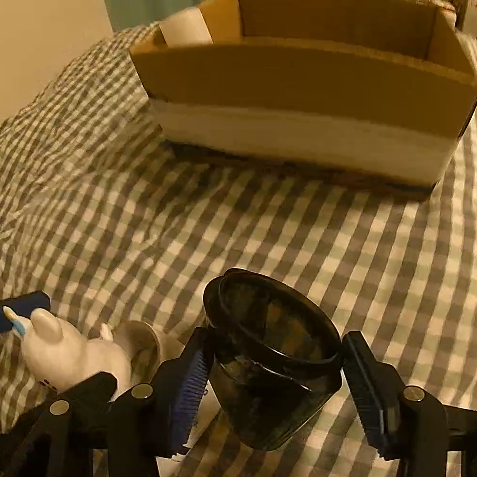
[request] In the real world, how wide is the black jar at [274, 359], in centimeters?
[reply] 4.5 cm
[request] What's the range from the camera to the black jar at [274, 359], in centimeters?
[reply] 9.0 cm
